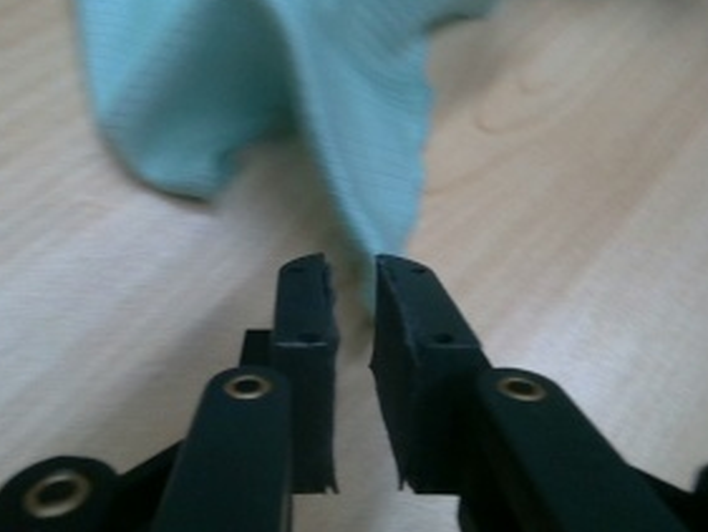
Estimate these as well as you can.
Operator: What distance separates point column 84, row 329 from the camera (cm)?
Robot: Approximately 11.6 cm.
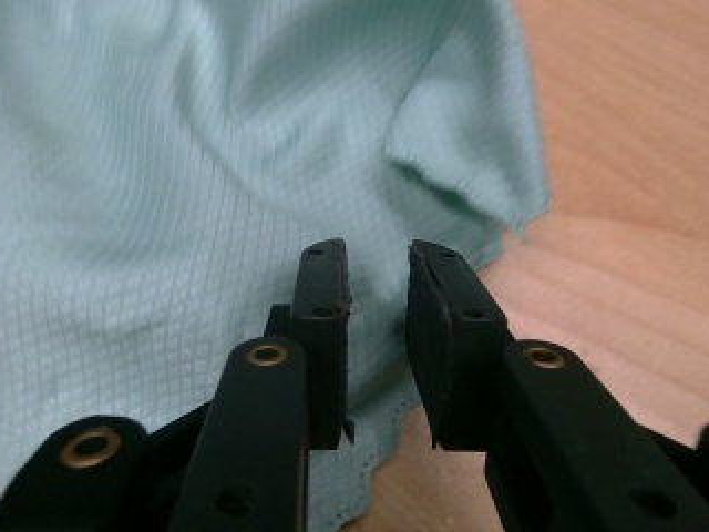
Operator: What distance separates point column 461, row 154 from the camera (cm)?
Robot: Approximately 13.2 cm.
